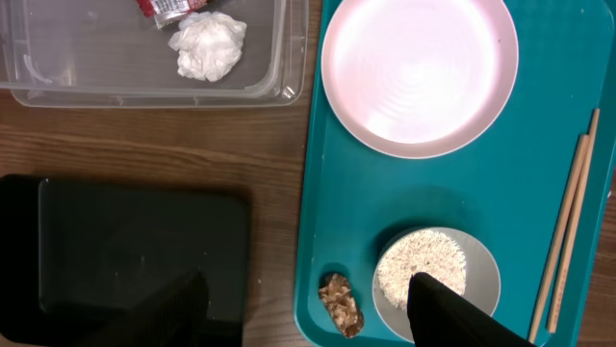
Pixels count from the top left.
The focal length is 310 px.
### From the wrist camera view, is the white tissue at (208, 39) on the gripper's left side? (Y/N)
Y

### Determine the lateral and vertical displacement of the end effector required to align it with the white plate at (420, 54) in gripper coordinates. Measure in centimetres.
To line the gripper up with the white plate at (420, 54) in its own frame, it should move 11.3 cm to the right and 4.3 cm up.

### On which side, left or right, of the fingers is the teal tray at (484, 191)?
Confirmed: right.

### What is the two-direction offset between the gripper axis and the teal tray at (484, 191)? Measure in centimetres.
To center the teal tray at (484, 191) on the tool axis, the gripper moves 18.7 cm to the right and 8.9 cm down.

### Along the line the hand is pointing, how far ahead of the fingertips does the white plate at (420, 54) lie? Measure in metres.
Roughly 0.268 m.

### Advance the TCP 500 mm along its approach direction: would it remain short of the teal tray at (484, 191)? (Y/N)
N

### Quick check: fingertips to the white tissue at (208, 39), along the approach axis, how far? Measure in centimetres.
The white tissue at (208, 39) is 24.8 cm ahead.

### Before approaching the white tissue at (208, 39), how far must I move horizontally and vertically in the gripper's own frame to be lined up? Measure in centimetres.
Shift 9.4 cm to the left and 5.8 cm up.

